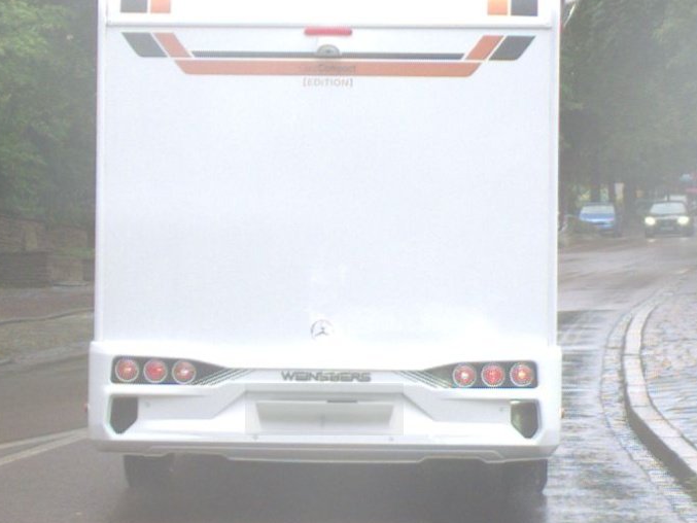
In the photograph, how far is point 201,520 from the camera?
55.7 ft

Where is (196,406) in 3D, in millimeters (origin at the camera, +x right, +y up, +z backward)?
(-704, -663, -16310)

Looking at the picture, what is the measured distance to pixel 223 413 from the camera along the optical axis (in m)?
16.3

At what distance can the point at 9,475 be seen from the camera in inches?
763

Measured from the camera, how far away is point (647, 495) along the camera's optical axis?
17.1 m

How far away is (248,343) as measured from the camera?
16379mm

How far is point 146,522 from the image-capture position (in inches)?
649

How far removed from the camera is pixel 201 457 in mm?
16320

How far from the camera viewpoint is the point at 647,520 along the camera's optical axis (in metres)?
16.9

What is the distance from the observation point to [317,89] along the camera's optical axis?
644 inches
